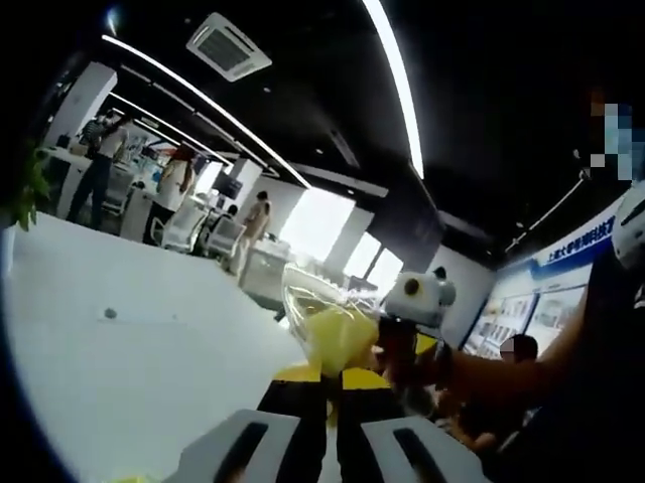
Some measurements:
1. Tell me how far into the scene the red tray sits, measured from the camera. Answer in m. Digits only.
Red tray not found.
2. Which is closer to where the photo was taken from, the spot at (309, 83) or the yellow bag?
yellow bag
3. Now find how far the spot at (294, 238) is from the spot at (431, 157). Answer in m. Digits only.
3.07
